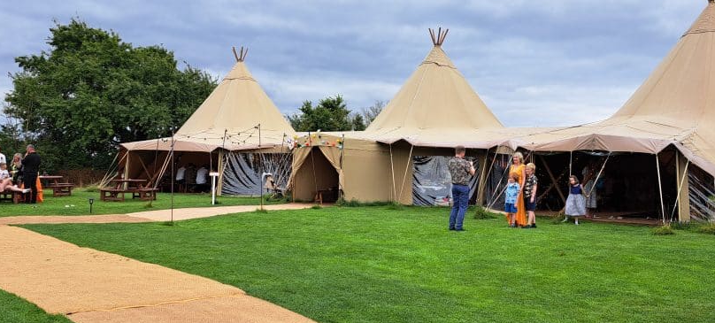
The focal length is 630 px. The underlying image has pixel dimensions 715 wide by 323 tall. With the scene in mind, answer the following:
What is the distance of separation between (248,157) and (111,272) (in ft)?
47.9

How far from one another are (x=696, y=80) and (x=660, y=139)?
3.65m

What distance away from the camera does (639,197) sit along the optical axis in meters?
15.6

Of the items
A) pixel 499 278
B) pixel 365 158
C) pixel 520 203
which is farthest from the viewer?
pixel 365 158

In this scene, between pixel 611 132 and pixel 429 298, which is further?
pixel 611 132

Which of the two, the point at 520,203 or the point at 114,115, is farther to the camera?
the point at 114,115

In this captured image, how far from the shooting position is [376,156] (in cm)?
1646

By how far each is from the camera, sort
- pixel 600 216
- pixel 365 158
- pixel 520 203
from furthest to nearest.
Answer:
pixel 365 158
pixel 600 216
pixel 520 203

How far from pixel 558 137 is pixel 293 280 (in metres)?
9.32

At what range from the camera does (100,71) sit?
2759cm

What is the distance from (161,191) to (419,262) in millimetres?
16640

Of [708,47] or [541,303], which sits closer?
[541,303]

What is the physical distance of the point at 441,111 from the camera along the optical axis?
19028 millimetres

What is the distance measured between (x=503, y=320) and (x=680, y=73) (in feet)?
41.6

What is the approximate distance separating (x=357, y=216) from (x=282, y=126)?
12.1m

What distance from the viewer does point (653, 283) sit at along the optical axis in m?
5.93

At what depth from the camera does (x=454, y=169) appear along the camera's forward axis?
10.2m

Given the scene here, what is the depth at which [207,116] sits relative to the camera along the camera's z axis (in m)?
23.5

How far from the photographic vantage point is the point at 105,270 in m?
6.05

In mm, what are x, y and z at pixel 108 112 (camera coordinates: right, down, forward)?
(-10577, -2067, 26497)

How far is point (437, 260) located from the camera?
23.2ft

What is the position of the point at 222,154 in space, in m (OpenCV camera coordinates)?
(-4.40, -0.23, 20.41)

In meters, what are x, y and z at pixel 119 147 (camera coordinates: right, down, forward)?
(-8.21, -0.49, 21.59)
